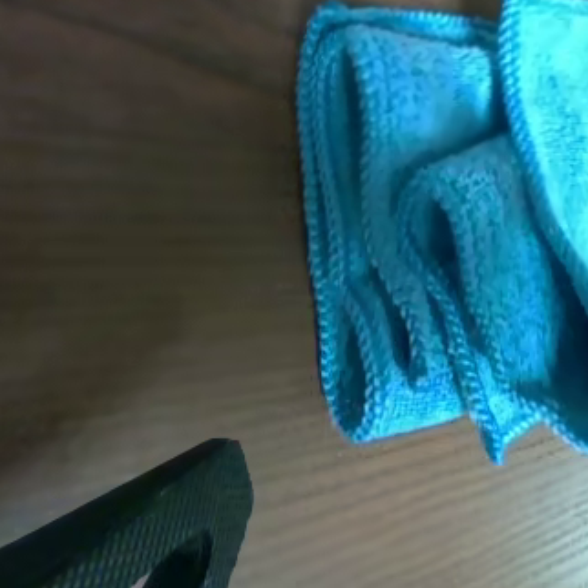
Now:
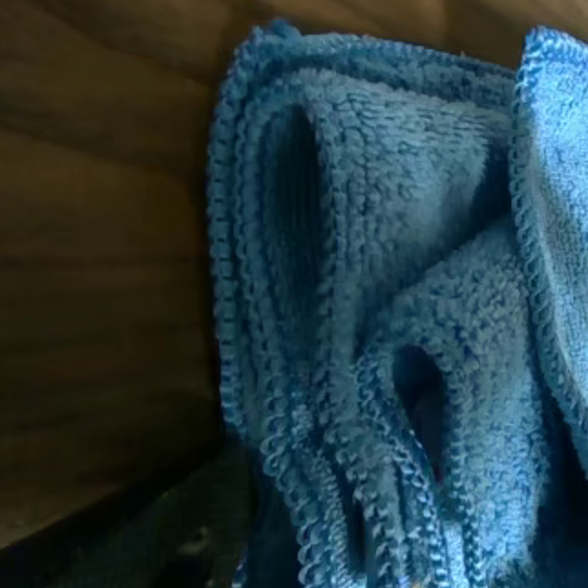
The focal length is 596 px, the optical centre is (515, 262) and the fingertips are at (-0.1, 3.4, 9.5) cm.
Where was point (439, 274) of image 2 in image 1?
[450, 158]
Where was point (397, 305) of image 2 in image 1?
[417, 174]
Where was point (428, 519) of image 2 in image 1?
[457, 334]
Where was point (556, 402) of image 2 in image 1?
[559, 261]
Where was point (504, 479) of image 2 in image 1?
[520, 314]
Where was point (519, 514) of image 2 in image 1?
[537, 344]
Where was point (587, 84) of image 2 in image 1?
[572, 23]
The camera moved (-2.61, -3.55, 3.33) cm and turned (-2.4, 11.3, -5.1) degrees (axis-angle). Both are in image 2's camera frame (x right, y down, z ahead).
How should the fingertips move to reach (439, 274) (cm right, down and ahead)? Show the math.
Same point in image 1: (450, 158)
Lens distortion: small
Corrected for the turn = (450, 158) rotated by (2.4, -11.3, 5.1) degrees = (337, 116)
Disparity in y = 116 - 274 = -158 px
Pixels from centre = 116 - 262 = -146 px
Depth = (focal length · move down - pixels from centre · move ahead) / disparity = (596 · (-3.55) - (-146) · 3.33) / (-158) = (-2115.8 - (-486.18)) / (-158) = -1629.62 / (-158) = 10.3 cm
Right of the camera = (x - centre x) · depth / focal length = (439 - 515) · 10.3 / 596 = -1.3 cm
Down from the camera = (y - centre y) · depth / focal length = (274 - 262) · 10.3 / 596 = 0.2 cm
From the fingertips = (right, down, depth) - fingertips = (-1.3, 0.2, 10.3) - (-0.1, 3.4, 9.5) = (-1.2, -3.2, 0.8) cm
Between the fingers? no
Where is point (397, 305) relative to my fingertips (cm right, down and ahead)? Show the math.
Same point in image 1: (417, 174)
Lens distortion: small
Corrected for the turn = (417, 174) rotated by (2.4, -11.3, 5.1) degrees = (300, 129)
Disparity in y = 129 - 305 = -176 px
Pixels from centre = 129 - 262 = -133 px
Depth = (focal length · move down - pixels from centre · move ahead) / disparity = (596 · (-3.55) - (-133) · 3.33) / (-176) = (-2115.8 - (-442.89)) / (-176) = -1672.91 / (-176) = 9.5 cm
Right of the camera = (x - centre x) · depth / focal length = (397 - 515) · 9.5 / 596 = -1.9 cm
Down from the camera = (y - centre y) · depth / focal length = (305 - 262) · 9.5 / 596 = 0.7 cm
From the fingertips = (right, down, depth) - fingertips = (-1.9, 0.7, 9.5) - (-0.1, 3.4, 9.5) = (-1.8, -2.7, 0.0) cm
Between the fingers? no
